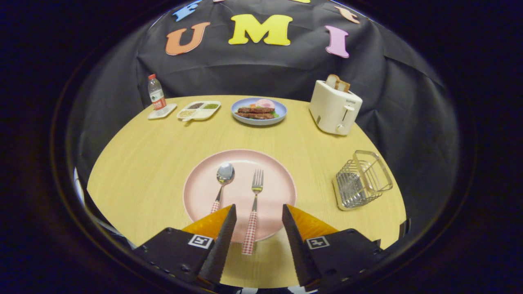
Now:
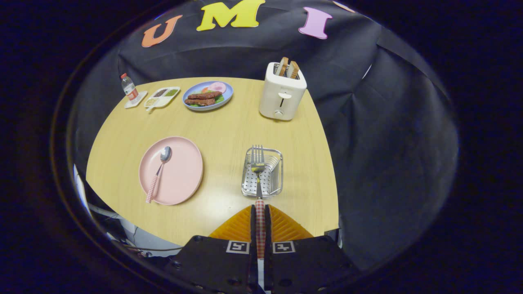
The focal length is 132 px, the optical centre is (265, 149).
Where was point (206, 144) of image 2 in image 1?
[281, 159]
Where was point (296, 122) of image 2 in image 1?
[350, 138]
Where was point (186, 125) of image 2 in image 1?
[245, 139]
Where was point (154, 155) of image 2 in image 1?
[205, 172]
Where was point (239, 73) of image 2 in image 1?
[275, 95]
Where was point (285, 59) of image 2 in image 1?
[334, 75]
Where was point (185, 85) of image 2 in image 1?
[226, 100]
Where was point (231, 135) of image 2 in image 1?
[304, 150]
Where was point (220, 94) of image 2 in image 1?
[273, 109]
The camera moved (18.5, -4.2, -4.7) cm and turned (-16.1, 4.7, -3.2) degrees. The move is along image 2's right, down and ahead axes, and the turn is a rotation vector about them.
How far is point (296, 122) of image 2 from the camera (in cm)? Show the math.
Match in image 1: (350, 138)
Lens distortion: too large to triangulate
Estimated depth ≈ 47.6 cm
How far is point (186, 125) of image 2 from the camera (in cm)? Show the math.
Match in image 1: (245, 139)
Lens distortion: too large to triangulate
Estimated depth ≈ 38.1 cm
